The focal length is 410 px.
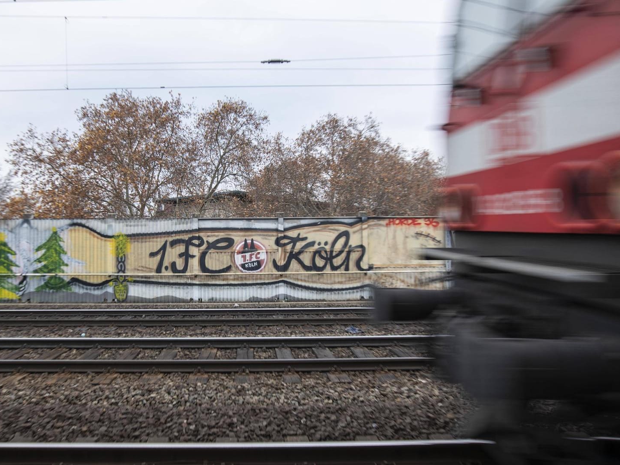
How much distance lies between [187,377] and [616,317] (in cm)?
498

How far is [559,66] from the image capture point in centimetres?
238

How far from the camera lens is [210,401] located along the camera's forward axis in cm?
479

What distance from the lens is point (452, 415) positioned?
4.36 metres

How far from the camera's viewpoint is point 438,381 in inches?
210

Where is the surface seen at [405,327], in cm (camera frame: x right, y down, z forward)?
(195, 193, 837)

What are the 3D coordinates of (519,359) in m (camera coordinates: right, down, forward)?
(0.99, 0.60, 1.93)

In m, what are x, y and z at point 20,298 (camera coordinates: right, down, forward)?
(-9.00, 2.05, 12.81)

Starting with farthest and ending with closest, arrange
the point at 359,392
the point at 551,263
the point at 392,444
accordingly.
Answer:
the point at 359,392 → the point at 392,444 → the point at 551,263

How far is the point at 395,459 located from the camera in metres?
3.56

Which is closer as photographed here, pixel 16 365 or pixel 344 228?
pixel 16 365

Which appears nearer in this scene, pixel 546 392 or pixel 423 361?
pixel 546 392

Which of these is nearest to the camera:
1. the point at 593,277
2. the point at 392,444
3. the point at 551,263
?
the point at 593,277

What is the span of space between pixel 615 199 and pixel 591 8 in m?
1.04

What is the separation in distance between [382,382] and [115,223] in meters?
10.6

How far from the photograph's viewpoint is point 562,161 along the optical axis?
7.67 ft

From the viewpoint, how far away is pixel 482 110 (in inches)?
130

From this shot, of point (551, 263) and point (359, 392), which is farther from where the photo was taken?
point (359, 392)

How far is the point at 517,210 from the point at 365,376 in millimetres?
3596

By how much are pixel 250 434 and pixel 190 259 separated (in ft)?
31.2

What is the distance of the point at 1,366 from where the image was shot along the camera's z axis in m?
5.94

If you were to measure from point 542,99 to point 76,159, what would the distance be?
20.9 m

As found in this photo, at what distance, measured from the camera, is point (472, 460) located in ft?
11.5
